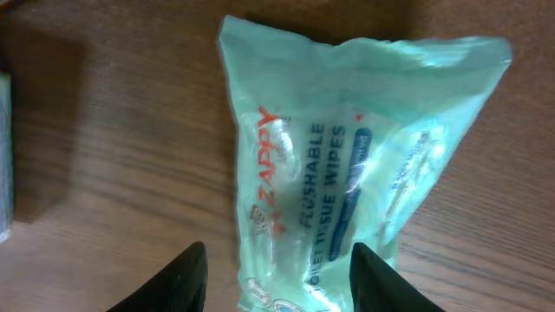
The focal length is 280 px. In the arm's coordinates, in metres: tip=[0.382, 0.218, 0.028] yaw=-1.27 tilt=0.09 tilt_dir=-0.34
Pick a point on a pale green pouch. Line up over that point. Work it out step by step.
Pale green pouch: at (357, 109)
Spot straight below the gripper: (273, 241)
Offset right in the image ≈ 0.028 m
Offset up in the image ≈ 0.048 m
Image right, in the arm's axes = (cos(yaw), sin(yaw)) = (cos(-1.27), sin(-1.27)) = (0.296, -0.955)
Image up, in the arm's axes = (-sin(yaw), cos(yaw)) = (0.955, 0.296)
Move = offset right · image right + offset up · image up = 0.028 · (0.296, -0.955) + 0.048 · (0.955, 0.296) = (0.054, -0.013) m
Target = tip + move = (0.382, 0.218) + (0.054, -0.013) = (0.436, 0.205) m
Length of the move = √(0.054² + (-0.013)²) = 0.056 m
Lined up already (within 0.02 m)? 0.056 ≥ 0.02, so no
